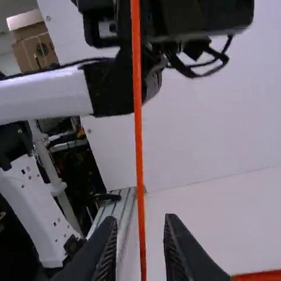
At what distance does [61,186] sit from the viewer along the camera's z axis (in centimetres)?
115.6

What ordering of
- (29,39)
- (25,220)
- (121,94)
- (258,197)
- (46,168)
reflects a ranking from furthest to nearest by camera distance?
(29,39)
(46,168)
(258,197)
(25,220)
(121,94)

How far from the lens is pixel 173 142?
82.8 centimetres

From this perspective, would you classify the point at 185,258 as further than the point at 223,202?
No

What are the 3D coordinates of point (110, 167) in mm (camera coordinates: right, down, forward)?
(-116, 103, 887)

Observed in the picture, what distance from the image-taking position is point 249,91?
748mm

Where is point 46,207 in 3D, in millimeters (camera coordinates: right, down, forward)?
(-157, 112, 380)

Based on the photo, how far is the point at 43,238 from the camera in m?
0.374

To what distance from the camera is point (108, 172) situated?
89.5cm

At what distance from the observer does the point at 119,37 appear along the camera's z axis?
0.422 feet

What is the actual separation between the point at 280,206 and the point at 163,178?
15.48 inches

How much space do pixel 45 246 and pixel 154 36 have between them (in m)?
0.383

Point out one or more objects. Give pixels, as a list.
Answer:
- strap (137, 117)

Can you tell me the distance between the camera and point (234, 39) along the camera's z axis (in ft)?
2.304

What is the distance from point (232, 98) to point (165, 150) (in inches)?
11.33

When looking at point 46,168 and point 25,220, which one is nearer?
point 25,220

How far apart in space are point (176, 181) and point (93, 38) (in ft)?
2.545

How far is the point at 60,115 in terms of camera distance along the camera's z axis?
270mm
